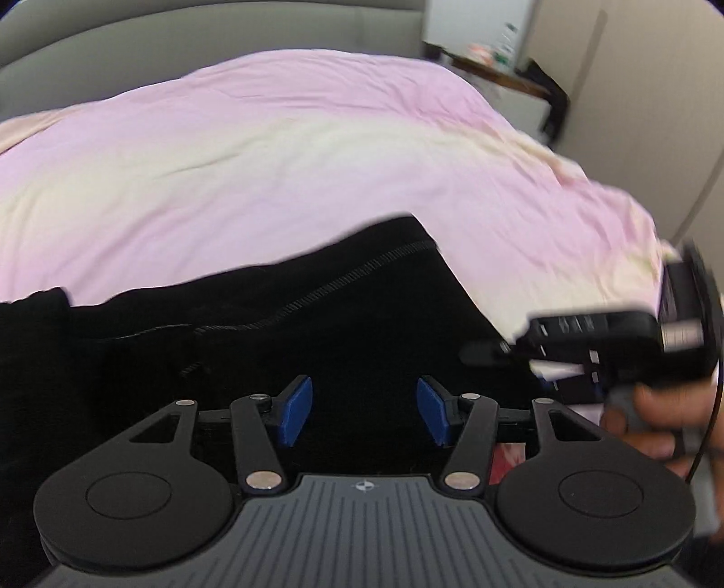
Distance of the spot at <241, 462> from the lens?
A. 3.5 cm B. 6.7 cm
B
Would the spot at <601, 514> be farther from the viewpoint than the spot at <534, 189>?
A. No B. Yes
A
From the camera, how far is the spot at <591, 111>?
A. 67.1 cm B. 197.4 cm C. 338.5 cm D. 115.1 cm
D
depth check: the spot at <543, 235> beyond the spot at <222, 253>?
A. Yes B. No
A
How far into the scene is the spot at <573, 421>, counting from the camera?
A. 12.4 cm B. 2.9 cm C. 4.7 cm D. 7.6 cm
D
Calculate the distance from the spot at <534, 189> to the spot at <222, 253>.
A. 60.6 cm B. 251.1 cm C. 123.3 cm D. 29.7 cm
A
